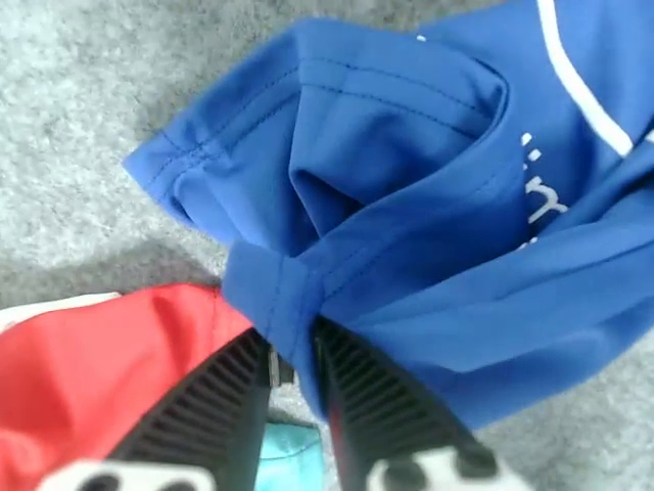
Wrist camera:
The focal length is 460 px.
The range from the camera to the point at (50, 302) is 0.184 m.
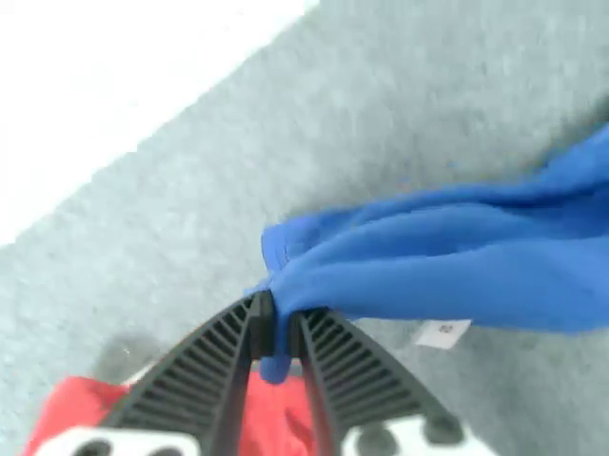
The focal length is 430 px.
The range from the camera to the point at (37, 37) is 0.320 m.
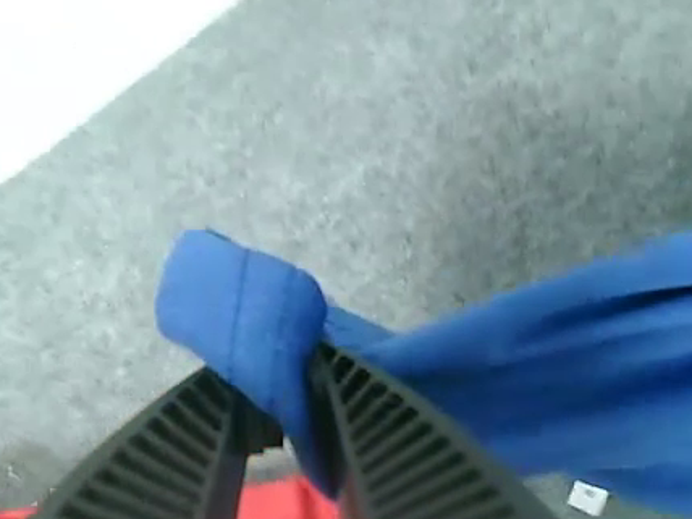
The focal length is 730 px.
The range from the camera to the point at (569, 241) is 0.365 m.
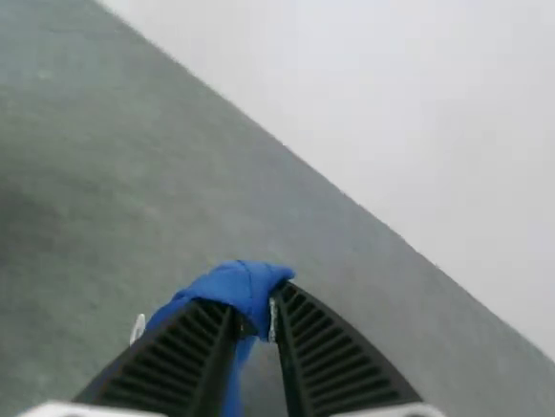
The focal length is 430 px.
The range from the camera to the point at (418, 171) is 0.442 m.
